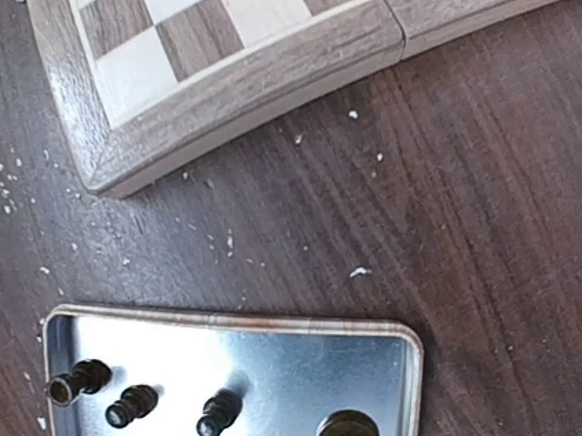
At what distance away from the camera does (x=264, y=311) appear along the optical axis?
0.195 meters

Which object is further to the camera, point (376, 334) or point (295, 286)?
point (295, 286)

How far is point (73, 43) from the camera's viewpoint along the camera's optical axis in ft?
0.609

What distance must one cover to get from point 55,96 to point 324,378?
16.9cm

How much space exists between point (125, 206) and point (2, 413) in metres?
0.138

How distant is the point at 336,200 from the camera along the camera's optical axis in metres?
0.195

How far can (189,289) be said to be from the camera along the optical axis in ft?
0.653

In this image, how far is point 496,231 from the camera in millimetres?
187

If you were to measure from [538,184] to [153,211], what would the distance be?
0.171 m

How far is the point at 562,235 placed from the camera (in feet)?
0.602

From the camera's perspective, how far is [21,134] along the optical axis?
0.213m

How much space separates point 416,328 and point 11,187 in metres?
0.208

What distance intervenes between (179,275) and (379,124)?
0.354 feet

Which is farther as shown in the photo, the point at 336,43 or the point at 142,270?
the point at 142,270

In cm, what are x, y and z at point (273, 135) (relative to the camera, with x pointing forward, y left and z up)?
(19.9, 0.8, 3.5)

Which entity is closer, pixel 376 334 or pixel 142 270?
pixel 376 334

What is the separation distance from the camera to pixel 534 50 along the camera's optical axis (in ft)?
0.620

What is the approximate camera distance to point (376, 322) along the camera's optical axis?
18.2cm

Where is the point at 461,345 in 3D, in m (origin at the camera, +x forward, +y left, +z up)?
(0.186, -0.073, -0.055)

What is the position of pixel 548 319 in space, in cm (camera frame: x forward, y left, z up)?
(18.2, -11.4, -4.5)
